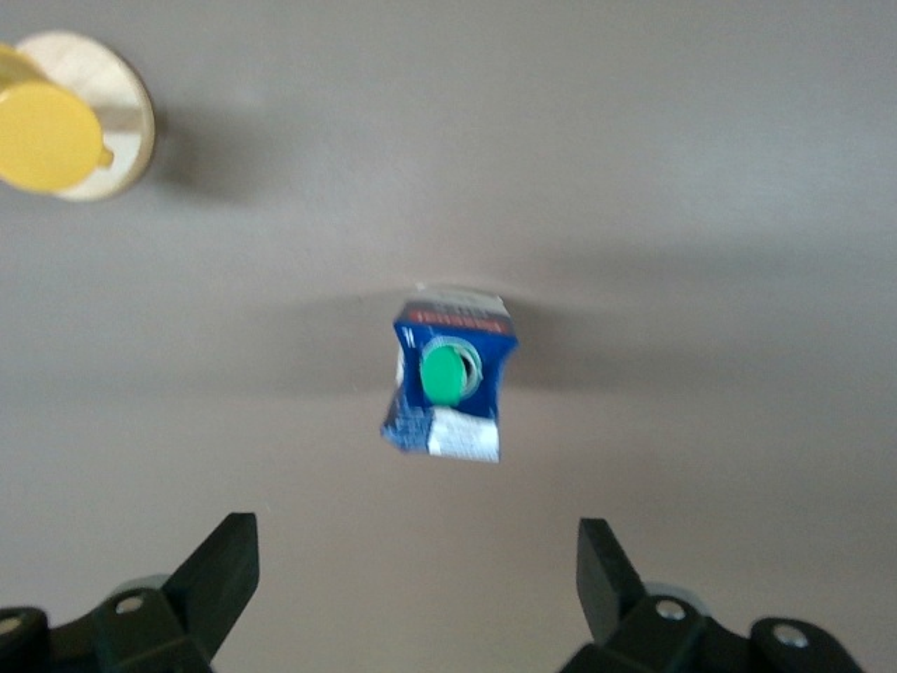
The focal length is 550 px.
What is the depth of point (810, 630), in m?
0.096
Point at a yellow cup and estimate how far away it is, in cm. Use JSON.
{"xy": [51, 132], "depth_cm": 32.7}
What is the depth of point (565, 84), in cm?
44.7
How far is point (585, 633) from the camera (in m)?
0.559
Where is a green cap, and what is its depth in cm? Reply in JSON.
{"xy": [443, 372], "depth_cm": 29.3}
